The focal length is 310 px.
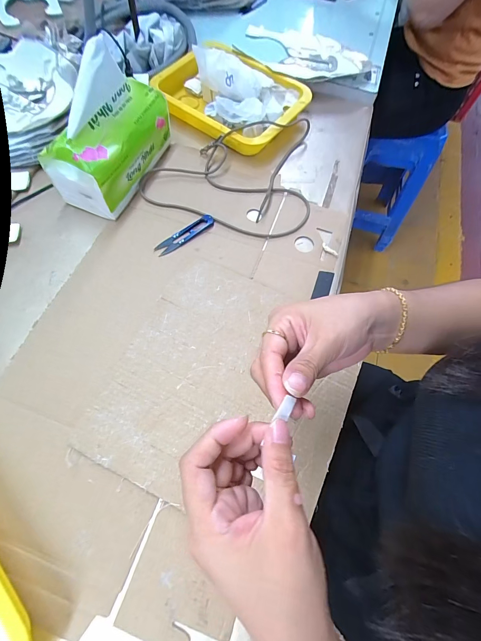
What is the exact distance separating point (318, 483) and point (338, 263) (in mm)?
301

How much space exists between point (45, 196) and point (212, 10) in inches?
22.32

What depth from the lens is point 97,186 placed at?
42.0 centimetres

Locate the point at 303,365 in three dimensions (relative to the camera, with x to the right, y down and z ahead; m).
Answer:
(0.043, 0.030, 0.212)

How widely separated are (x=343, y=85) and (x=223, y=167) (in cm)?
30.6

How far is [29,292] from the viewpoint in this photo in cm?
43.1

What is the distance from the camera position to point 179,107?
21.36 inches

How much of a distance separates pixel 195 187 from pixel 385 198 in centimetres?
124.6

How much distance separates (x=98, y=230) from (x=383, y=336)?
1.400 ft

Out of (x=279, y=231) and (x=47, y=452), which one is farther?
(x=279, y=231)

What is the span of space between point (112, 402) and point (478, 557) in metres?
0.348

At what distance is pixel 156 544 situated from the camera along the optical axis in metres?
0.317

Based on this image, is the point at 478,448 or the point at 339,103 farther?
the point at 339,103

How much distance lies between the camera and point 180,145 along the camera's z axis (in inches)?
21.75

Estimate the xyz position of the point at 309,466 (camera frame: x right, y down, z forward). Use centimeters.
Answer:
(7.9, 16.5, 35.2)

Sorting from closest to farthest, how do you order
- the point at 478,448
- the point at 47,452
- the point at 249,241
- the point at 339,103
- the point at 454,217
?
the point at 478,448 < the point at 47,452 < the point at 249,241 < the point at 339,103 < the point at 454,217

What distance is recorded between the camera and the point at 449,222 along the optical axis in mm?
1425

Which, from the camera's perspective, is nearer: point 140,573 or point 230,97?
point 140,573

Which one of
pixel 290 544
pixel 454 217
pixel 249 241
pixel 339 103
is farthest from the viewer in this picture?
pixel 454 217

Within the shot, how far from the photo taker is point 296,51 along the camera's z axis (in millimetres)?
628

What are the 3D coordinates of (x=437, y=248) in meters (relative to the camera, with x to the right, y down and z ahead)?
(0.873, -0.321, 1.379)

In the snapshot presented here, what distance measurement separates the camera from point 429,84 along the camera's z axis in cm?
85.0

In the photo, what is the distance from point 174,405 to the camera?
14.70 inches
